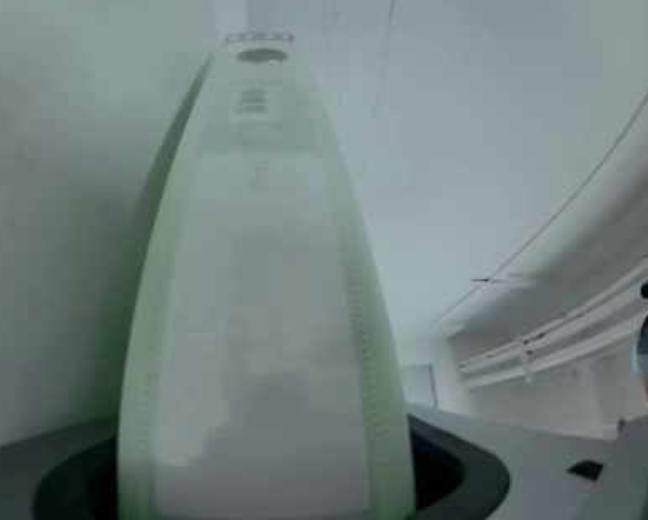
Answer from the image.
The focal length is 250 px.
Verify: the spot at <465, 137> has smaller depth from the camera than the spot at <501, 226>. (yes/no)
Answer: yes
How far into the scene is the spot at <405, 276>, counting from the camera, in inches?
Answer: roughly 50.6in
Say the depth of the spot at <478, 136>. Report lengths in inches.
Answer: roughly 26.6in
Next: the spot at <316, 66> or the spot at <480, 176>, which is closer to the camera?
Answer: the spot at <316, 66>
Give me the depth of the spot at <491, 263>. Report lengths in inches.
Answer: roughly 47.0in
